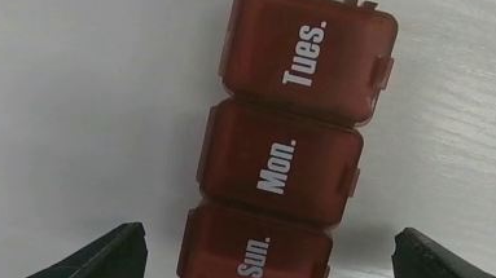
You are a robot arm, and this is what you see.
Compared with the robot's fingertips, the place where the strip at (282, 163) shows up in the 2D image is higher.
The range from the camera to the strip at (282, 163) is 12.7 cm.
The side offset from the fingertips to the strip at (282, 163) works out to 0.4 cm right.
